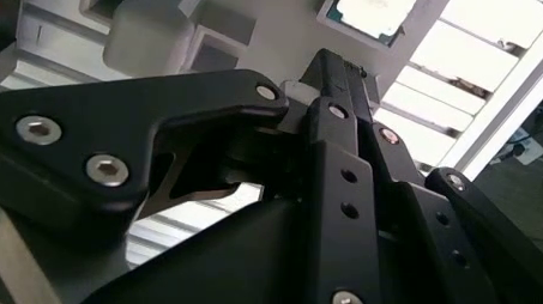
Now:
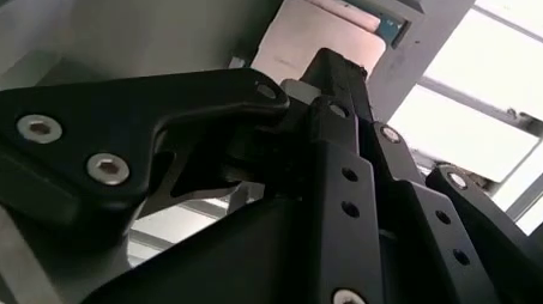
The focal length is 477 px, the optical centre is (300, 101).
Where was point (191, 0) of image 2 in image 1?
out of view
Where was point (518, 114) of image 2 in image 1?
[505, 43]
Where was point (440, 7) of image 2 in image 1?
out of view
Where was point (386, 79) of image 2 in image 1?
[419, 15]
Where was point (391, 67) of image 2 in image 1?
[422, 8]
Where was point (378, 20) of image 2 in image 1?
out of view
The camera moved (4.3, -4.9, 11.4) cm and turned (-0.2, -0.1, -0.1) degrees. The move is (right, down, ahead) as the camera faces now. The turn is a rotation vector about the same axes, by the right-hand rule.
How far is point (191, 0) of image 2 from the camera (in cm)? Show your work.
In image 1: out of view, so can't triangulate
Depth by eye: about 18.8 cm
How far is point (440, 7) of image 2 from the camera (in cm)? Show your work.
In image 1: out of view, so can't triangulate
Depth by eye: about 18.4 cm
